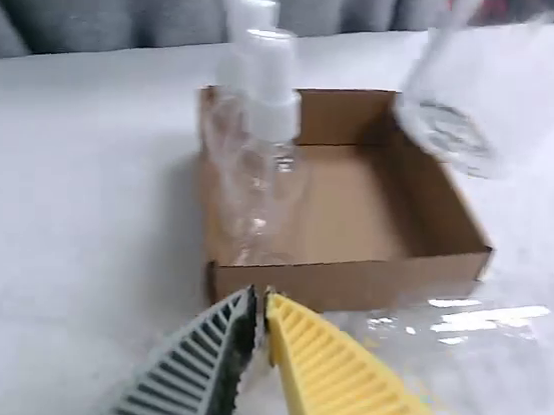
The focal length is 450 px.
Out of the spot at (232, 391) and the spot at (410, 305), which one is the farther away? spot at (410, 305)
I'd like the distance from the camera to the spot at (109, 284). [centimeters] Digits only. 26.3
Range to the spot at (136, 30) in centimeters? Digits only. 44.0
